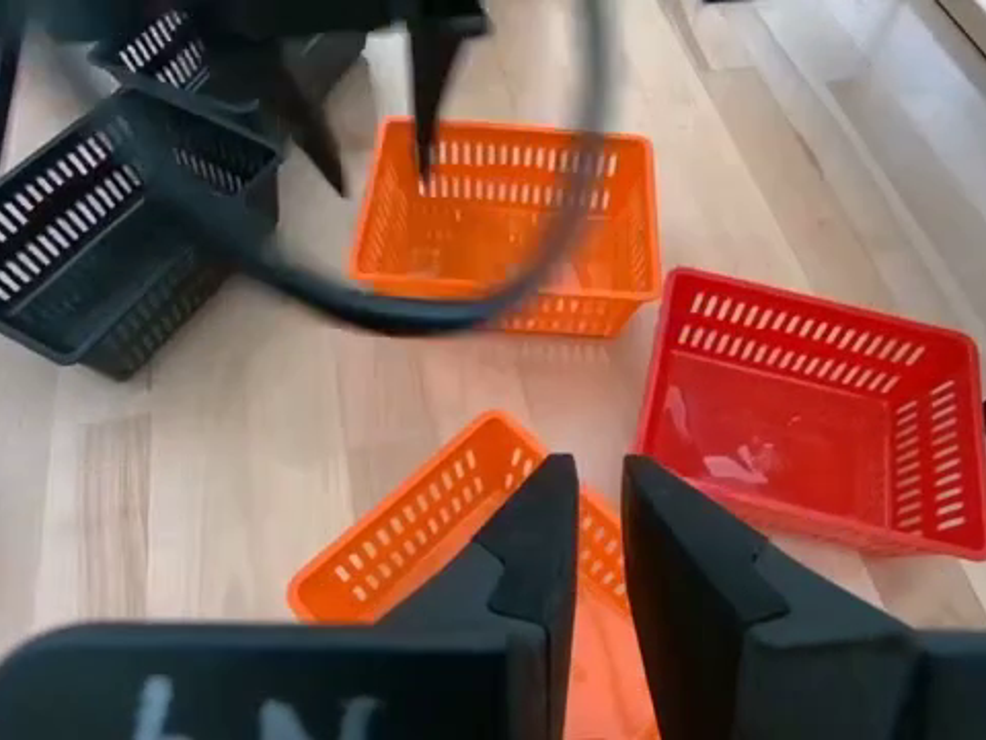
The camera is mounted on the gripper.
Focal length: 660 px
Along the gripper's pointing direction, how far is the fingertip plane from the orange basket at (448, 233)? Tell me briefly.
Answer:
0.311 meters or so.
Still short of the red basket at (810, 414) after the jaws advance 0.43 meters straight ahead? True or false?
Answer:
False
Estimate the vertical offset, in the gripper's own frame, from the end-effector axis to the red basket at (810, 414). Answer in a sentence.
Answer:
The gripper should go 0.094 meters down.
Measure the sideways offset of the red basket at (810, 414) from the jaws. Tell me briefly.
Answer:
Just about 0.137 meters right.
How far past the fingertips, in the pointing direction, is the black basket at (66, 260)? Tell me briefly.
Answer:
Still 0.278 meters.
